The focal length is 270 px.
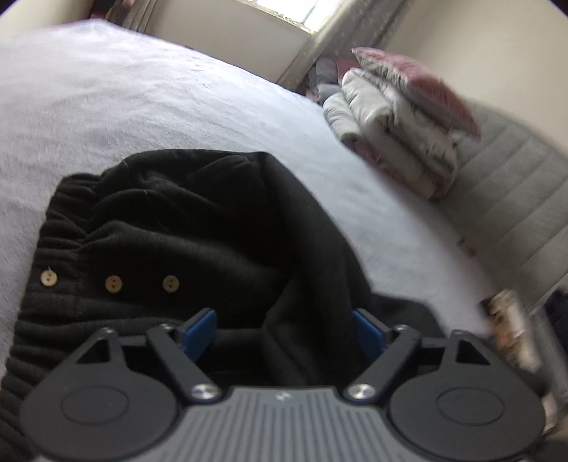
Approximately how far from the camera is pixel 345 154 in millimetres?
830

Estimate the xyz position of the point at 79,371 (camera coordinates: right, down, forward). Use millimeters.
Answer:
(-60, 40, 54)

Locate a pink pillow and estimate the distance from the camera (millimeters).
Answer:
(411, 92), 743 millimeters

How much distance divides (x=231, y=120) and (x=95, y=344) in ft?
1.80

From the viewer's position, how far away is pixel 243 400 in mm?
54

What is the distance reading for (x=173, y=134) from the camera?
0.37 metres

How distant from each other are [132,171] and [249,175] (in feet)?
0.31

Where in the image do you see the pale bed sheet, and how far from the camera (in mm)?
(141, 103), 403 mm

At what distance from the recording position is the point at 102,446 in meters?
0.03

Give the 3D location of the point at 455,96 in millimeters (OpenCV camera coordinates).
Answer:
(618, -502, 742)

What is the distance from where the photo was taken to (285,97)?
113.7cm

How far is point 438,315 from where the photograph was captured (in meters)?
0.39

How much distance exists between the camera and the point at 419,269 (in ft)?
1.57

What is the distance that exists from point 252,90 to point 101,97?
2.153 feet

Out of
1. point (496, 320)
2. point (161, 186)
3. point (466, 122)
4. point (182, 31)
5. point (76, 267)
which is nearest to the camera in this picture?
point (76, 267)

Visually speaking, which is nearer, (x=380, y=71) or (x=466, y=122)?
(x=466, y=122)

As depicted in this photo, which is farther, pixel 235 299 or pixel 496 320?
pixel 496 320

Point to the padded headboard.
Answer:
(512, 197)

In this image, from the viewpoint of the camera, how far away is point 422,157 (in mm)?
900

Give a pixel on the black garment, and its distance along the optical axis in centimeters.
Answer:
[199,226], 18.6 centimeters

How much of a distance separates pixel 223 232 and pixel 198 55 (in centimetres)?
132.7
